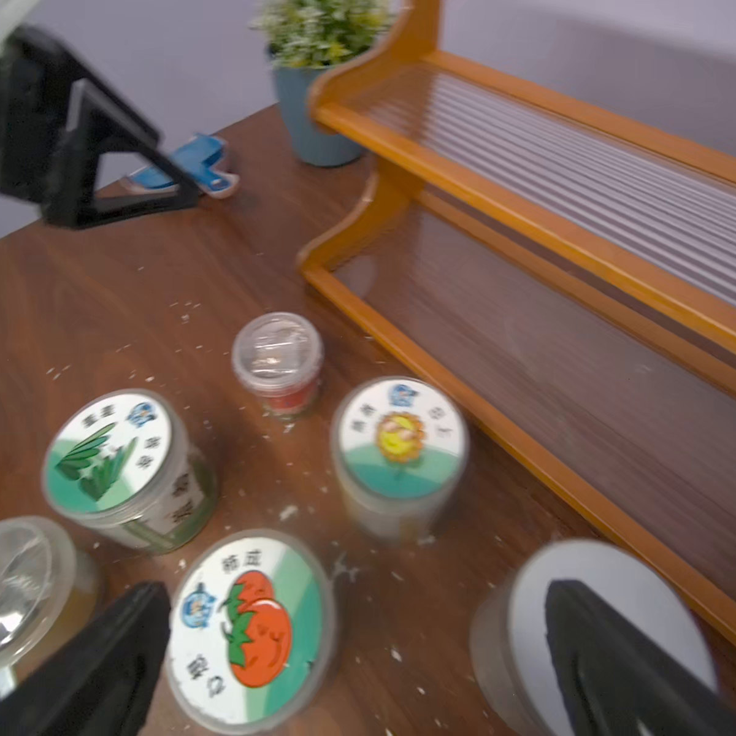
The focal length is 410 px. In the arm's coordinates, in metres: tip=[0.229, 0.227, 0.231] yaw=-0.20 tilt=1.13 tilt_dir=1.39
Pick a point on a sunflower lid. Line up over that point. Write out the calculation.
Sunflower lid: pixel (400, 433)
Spot straight below the gripper: (355, 679)
Offset right in the image ≈ 0.033 m
Offset up in the image ≈ 0.116 m
Image right, in the arm's axes = (cos(yaw), sin(yaw)) = (cos(-0.20), sin(-0.20)) = (0.980, -0.199)
Image up, in the arm's axes = (-sin(yaw), cos(yaw)) = (0.199, 0.980)
Move = offset right · image right + offset up · image up = 0.033 · (0.980, -0.199) + 0.116 · (0.199, 0.980) = (0.055, 0.107) m
Target = tip + move = (0.229, 0.227) + (0.055, 0.107) = (0.284, 0.334) m
Distance to move = √(0.055² + 0.107²) = 0.120 m
Already lined up (within 0.02 m)? 0.120 ≥ 0.02, so no
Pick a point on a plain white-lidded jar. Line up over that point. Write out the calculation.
Plain white-lidded jar: pixel (506, 635)
Spot straight below the gripper: (355, 679)
Offset right in the image ≈ 0.072 m
Offset up in the image ≈ 0.011 m
Image right, in the arm's axes = (cos(yaw), sin(yaw)) = (cos(-0.20), sin(-0.20)) = (0.980, -0.199)
Image up, in the arm's axes = (-sin(yaw), cos(yaw)) = (0.199, 0.980)
Move = offset right · image right + offset up · image up = 0.072 · (0.980, -0.199) + 0.011 · (0.199, 0.980) = (0.073, -0.004) m
Target = tip + move = (0.229, 0.227) + (0.073, -0.004) = (0.302, 0.223) m
Distance to move = √(0.073² + (-0.004)²) = 0.073 m
Already lined up (within 0.02 m)? 0.073 ≥ 0.02, so no
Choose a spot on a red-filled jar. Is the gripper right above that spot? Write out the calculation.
Red-filled jar: pixel (278, 351)
Spot straight below the gripper: (355, 679)
Offset right in the image ≈ -0.058 m
Offset up in the image ≈ 0.204 m
Image right, in the arm's axes = (cos(yaw), sin(yaw)) = (cos(-0.20), sin(-0.20)) = (0.980, -0.199)
Image up, in the arm's axes = (-sin(yaw), cos(yaw)) = (0.199, 0.980)
Move = offset right · image right + offset up · image up = -0.058 · (0.980, -0.199) + 0.204 · (0.199, 0.980) = (-0.016, 0.211) m
Target = tip + move = (0.229, 0.227) + (-0.016, 0.211) = (0.213, 0.438) m
Distance to move = √((-0.016)² + 0.211²) = 0.212 m
Lined up (within 0.02 m)? 0.212 ≥ 0.02, so no
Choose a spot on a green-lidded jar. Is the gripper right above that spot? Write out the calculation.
Green-lidded jar: pixel (126, 473)
Spot straight below the gripper: (355, 679)
Offset right in the image ≈ -0.142 m
Offset up in the image ≈ 0.095 m
Image right, in the arm's axes = (cos(yaw), sin(yaw)) = (cos(-0.20), sin(-0.20)) = (0.980, -0.199)
Image up, in the arm's axes = (-sin(yaw), cos(yaw)) = (0.199, 0.980)
Move = offset right · image right + offset up · image up = -0.142 · (0.980, -0.199) + 0.095 · (0.199, 0.980) = (-0.120, 0.121) m
Target = tip + move = (0.229, 0.227) + (-0.120, 0.121) = (0.109, 0.348) m
Distance to move = √((-0.120)² + 0.121²) = 0.170 m
Lined up (within 0.02 m)? 0.170 ≥ 0.02, so no
